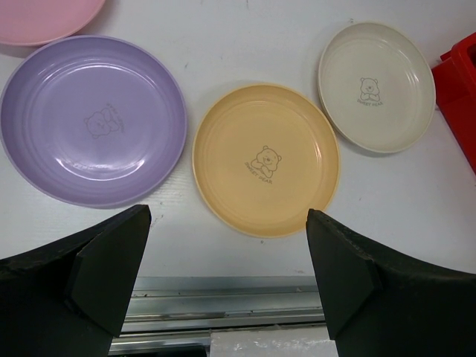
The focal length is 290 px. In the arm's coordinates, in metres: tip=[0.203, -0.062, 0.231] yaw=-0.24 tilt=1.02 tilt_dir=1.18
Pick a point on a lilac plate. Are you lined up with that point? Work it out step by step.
Lilac plate: pixel (93, 115)
Going straight down, the gripper lands at: (189, 215)
Gap right in the image ≈ -0.118 m
Gap up in the image ≈ 0.116 m
Image right, in the arm's axes = (cos(yaw), sin(yaw)) = (cos(-0.24), sin(-0.24)) = (0.971, -0.238)
Image up, in the arm's axes = (-sin(yaw), cos(yaw)) = (0.238, 0.971)
Move = gap right × image right + gap up × image up = -0.118 × (0.971, -0.238) + 0.116 × (0.238, 0.971) = (-0.087, 0.141) m
New position = tip + move = (0.203, -0.062) + (-0.087, 0.141) = (0.116, 0.079) m
Length of the move = √((-0.087)² + 0.141²) = 0.166 m
Lined up (within 0.02 m)? 0.166 ≥ 0.02, so no
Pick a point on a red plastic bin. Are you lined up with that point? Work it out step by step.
Red plastic bin: pixel (455, 74)
Going straight down, the gripper lands at: (189, 215)
Gap right in the image ≈ 0.367 m
Gap up in the image ≈ 0.204 m
Image right, in the arm's axes = (cos(yaw), sin(yaw)) = (cos(-0.24), sin(-0.24)) = (0.971, -0.238)
Image up, in the arm's axes = (-sin(yaw), cos(yaw)) = (0.238, 0.971)
Move = gap right × image right + gap up × image up = 0.367 × (0.971, -0.238) + 0.204 × (0.238, 0.971) = (0.405, 0.111) m
New position = tip + move = (0.203, -0.062) + (0.405, 0.111) = (0.608, 0.049) m
Length of the move = √(0.405² + 0.111²) = 0.420 m
Lined up (within 0.02 m)? 0.420 ≥ 0.02, so no
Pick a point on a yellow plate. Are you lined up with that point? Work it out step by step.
Yellow plate: pixel (266, 152)
Going straight down, the gripper lands at: (189, 215)
Gap right in the image ≈ 0.100 m
Gap up in the image ≈ 0.085 m
Image right, in the arm's axes = (cos(yaw), sin(yaw)) = (cos(-0.24), sin(-0.24)) = (0.971, -0.238)
Image up, in the arm's axes = (-sin(yaw), cos(yaw)) = (0.238, 0.971)
Move = gap right × image right + gap up × image up = 0.100 × (0.971, -0.238) + 0.085 × (0.238, 0.971) = (0.117, 0.059) m
New position = tip + move = (0.203, -0.062) + (0.117, 0.059) = (0.320, -0.003) m
Length of the move = √(0.117² + 0.059²) = 0.131 m
Lined up (within 0.02 m)? 0.131 ≥ 0.02, so no
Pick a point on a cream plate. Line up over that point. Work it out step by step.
Cream plate: pixel (375, 78)
Going straight down, the gripper lands at: (189, 215)
Gap right in the image ≈ 0.277 m
Gap up in the image ≈ 0.212 m
Image right, in the arm's axes = (cos(yaw), sin(yaw)) = (cos(-0.24), sin(-0.24)) = (0.971, -0.238)
Image up, in the arm's axes = (-sin(yaw), cos(yaw)) = (0.238, 0.971)
Move = gap right × image right + gap up × image up = 0.277 × (0.971, -0.238) + 0.212 × (0.238, 0.971) = (0.319, 0.140) m
New position = tip + move = (0.203, -0.062) + (0.319, 0.140) = (0.522, 0.078) m
Length of the move = √(0.319² + 0.140²) = 0.348 m
Lined up already (within 0.02 m)? 0.348 ≥ 0.02, so no
